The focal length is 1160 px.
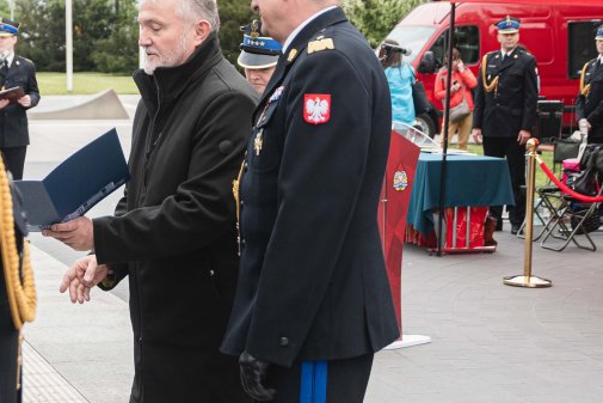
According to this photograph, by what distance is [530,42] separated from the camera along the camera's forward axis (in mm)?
22632

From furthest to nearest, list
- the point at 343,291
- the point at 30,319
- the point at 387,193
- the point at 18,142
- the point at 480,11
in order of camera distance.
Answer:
the point at 480,11 → the point at 18,142 → the point at 387,193 → the point at 343,291 → the point at 30,319

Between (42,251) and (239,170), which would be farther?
(42,251)

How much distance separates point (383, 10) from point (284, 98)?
3353cm

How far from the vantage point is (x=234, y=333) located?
331cm

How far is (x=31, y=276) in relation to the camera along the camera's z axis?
2090mm

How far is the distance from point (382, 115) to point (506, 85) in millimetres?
10161

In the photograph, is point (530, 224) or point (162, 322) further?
point (530, 224)

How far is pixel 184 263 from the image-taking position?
3.85m

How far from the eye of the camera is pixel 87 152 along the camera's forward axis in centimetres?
373

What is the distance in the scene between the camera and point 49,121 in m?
26.5

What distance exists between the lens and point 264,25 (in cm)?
356

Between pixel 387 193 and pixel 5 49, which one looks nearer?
pixel 387 193

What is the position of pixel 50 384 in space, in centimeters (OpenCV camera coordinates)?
(-138, 101, 633)

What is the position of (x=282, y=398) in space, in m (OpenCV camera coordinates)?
(-0.05, 0.54, 3.21)

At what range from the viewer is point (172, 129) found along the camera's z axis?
3857mm

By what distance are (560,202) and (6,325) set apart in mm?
10981

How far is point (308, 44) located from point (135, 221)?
0.84 metres

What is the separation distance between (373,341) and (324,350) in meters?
0.15

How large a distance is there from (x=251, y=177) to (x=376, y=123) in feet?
1.30

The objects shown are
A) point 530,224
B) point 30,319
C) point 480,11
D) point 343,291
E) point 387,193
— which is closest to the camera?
point 30,319

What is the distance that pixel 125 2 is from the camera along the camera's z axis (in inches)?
2518

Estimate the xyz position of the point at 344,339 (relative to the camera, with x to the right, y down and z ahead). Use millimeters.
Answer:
(116, 373, 3175)
